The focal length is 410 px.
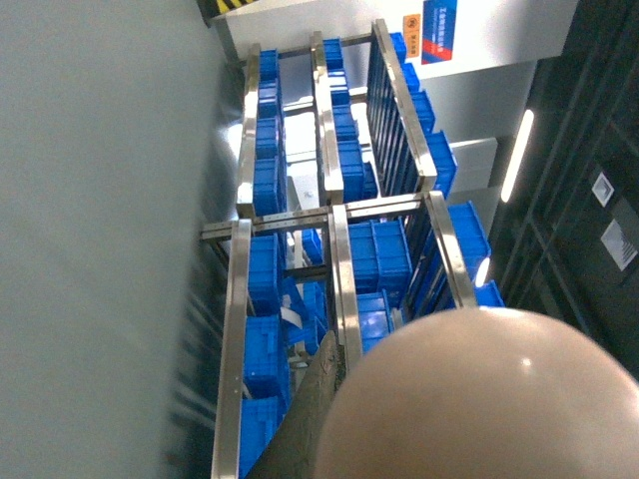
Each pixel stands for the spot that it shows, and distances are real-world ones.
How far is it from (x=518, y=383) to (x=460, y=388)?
0.010m

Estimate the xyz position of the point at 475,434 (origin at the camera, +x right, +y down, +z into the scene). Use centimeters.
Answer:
(2.5, 3.1, 6.7)

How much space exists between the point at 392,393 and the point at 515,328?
0.028 metres

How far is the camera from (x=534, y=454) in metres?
0.064

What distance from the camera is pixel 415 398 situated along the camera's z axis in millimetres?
74

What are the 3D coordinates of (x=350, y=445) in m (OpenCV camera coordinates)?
(0.004, 0.037, 0.075)

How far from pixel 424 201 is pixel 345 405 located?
2111 mm

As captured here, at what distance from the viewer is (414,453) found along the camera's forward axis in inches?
2.69

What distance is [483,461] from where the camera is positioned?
6.5 cm

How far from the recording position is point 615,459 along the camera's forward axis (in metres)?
0.063

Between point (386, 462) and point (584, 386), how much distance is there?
0.122ft

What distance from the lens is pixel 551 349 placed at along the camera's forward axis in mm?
75

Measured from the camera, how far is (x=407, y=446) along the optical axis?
70 mm

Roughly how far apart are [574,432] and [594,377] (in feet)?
0.039

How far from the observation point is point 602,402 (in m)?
0.068

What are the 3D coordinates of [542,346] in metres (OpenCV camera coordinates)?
(0.041, 0.019, 0.076)

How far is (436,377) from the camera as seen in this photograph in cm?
7.6
